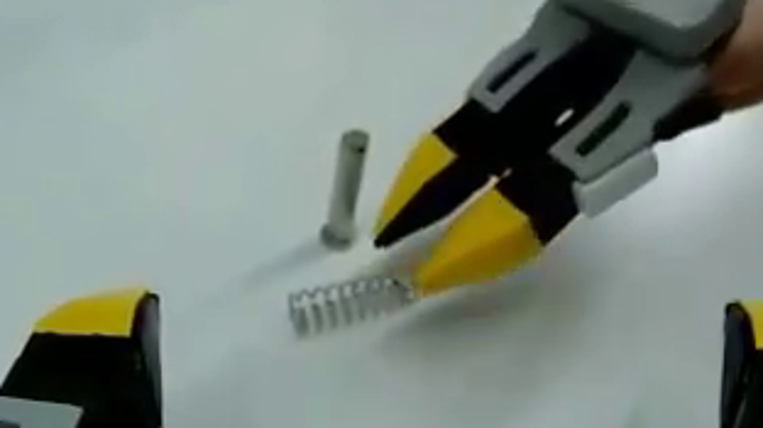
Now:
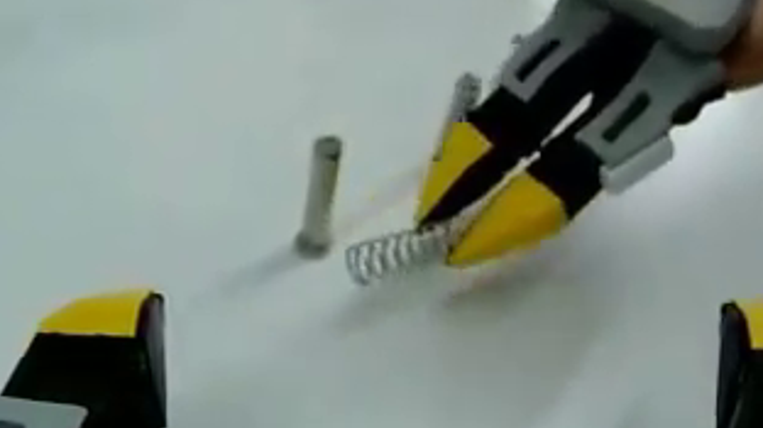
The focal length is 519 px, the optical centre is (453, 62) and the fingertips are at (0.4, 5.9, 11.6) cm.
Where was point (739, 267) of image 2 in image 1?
[750, 264]
